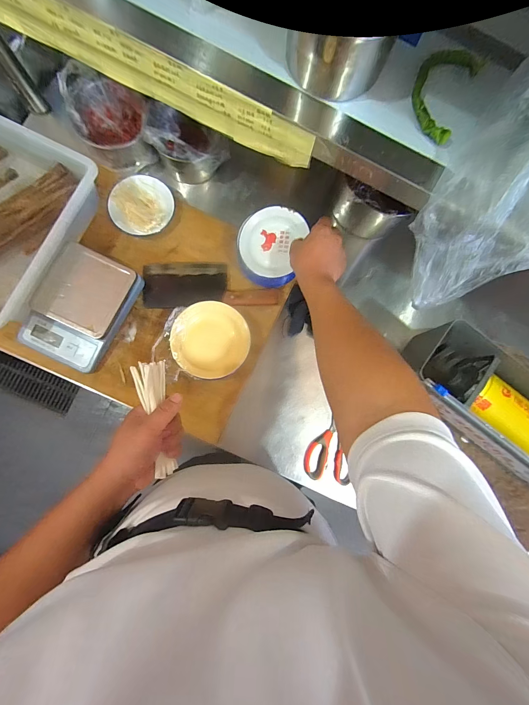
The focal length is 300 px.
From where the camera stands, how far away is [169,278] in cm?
64.3

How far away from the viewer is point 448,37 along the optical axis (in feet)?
1.420

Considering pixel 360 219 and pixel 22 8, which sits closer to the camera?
pixel 22 8

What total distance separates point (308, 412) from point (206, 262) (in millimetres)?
392

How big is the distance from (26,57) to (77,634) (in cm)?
97.9

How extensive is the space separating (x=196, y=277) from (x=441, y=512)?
58.5 centimetres

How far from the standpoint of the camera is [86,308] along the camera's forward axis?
58.6 centimetres

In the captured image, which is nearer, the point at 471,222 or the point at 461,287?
the point at 471,222

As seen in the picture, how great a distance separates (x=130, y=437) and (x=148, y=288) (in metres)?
0.363

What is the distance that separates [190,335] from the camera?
1.942 ft

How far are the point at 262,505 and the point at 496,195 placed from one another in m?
0.451

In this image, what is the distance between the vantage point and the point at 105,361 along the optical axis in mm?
615

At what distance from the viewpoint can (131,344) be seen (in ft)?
2.062

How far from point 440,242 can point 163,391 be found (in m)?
0.430

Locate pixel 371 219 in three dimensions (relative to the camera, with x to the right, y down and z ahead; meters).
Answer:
(0.253, -0.313, 0.713)

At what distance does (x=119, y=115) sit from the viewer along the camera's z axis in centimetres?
68.1

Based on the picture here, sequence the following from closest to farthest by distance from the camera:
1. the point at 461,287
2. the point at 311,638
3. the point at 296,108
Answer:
1. the point at 311,638
2. the point at 461,287
3. the point at 296,108

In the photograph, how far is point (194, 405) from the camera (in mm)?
624

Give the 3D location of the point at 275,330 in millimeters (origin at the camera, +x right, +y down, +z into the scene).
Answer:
(25, -48, 677)

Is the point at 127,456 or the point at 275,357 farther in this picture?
the point at 275,357

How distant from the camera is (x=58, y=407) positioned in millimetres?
1415

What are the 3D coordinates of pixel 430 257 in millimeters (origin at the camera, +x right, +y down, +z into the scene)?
(233, -134, 423)

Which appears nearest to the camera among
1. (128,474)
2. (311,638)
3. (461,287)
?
(311,638)
